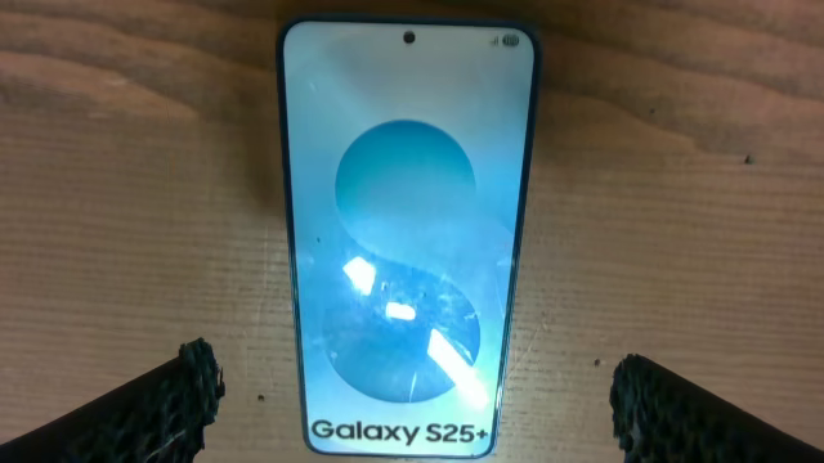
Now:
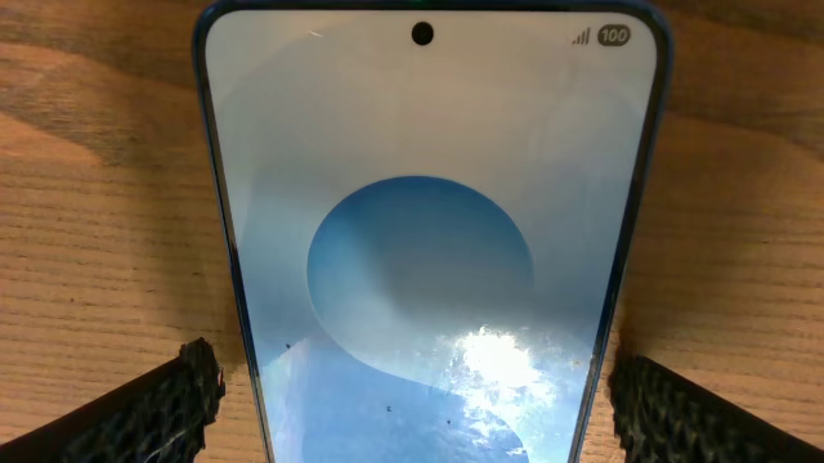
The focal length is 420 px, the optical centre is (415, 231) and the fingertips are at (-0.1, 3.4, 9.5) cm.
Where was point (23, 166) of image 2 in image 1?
[145, 121]
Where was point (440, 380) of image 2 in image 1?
[419, 262]
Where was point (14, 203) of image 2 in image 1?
[134, 146]
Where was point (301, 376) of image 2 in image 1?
[326, 262]
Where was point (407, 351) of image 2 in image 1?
[398, 242]
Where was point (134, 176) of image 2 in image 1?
[222, 127]
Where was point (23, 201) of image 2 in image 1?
[141, 144]
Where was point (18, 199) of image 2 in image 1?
[138, 144]
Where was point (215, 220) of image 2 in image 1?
[274, 156]
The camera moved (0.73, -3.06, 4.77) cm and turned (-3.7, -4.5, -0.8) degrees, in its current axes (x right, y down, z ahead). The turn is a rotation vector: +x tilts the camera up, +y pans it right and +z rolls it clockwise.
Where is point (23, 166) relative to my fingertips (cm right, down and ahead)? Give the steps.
Same point in image 1: (145, 121)
Lens distortion: small
Without the rotation = (145, 121) rotated by (3.7, 4.5, 0.8) degrees = (187, 94)
Shift in x = 187 - 23 = 164 px
Pixels from centre = 187 - 415 = -228 px
Depth = (focal length * move right - pixels from centre * move ahead) / shift = (420 * 0.73 - (-228) * 4.77) / 164 = (306.6 - (-1087.56)) / 164 = 1394.16 / 164 = 8.5 cm
Right of the camera = (x - centre x) * depth / focal length = (23 - 415) * 8.5 / 420 = -7.9 cm
Down from the camera = (y - centre y) * depth / focal length = (166 - 231) * 8.5 / 420 = -1.3 cm
Offset = (right, down, depth) - fingertips = (-7.9, -1.3, 8.5) - (-0.1, 3.4, 9.5) = (-7.8, -4.7, -1.0) cm
Is that point where the fingertips would close? no
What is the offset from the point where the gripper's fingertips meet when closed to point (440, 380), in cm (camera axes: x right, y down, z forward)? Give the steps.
Same point in image 1: (419, 262)
Lens distortion: small
Without the rotation = (419, 262) rotated by (3.7, 4.5, 0.8) degrees = (452, 235)
Shift in y = 235 - 380 = -145 px
Pixels from centre = 235 - 231 = 4 px
Depth = (focal length * move down - pixels from centre * move ahead) / shift = (420 * (-3.06) - 4 * 4.77) / (-145) = (-1285.2 - 19.08) / (-145) = -1304.28 / (-145) = 9.0 cm
Right of the camera = (x - centre x) * depth / focal length = (440 - 415) * 9.0 / 420 = 0.5 cm
Down from the camera = (y - centre y) * depth / focal length = (380 - 231) * 9.0 / 420 = 3.2 cm
Offset = (right, down, depth) - fingertips = (0.5, 3.2, 9.0) - (-0.1, 3.4, 9.5) = (0.6, -0.2, -0.5) cm
Is that point where the fingertips would close? yes
